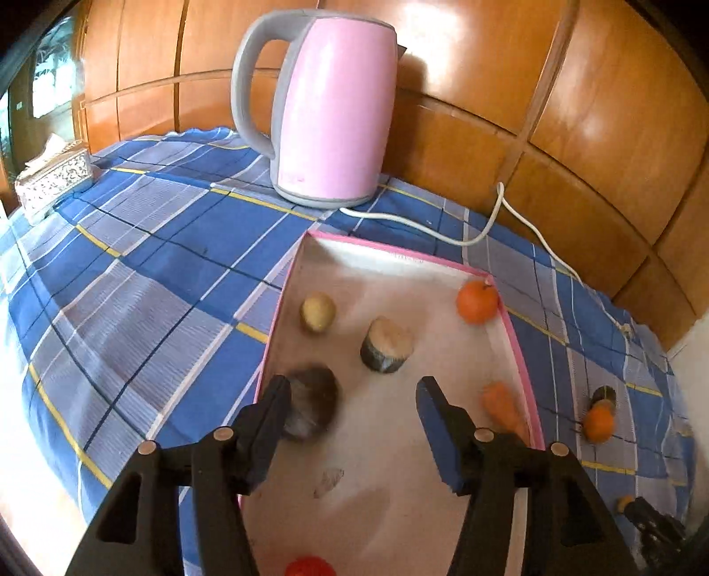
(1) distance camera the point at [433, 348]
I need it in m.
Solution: 0.208 m
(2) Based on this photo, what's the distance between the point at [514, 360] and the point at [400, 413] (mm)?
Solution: 105 mm
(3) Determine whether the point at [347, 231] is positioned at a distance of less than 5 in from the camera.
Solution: No
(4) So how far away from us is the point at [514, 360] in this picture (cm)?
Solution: 18.9 cm
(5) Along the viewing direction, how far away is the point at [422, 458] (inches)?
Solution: 5.9 in
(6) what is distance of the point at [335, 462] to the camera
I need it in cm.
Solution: 13.9 cm
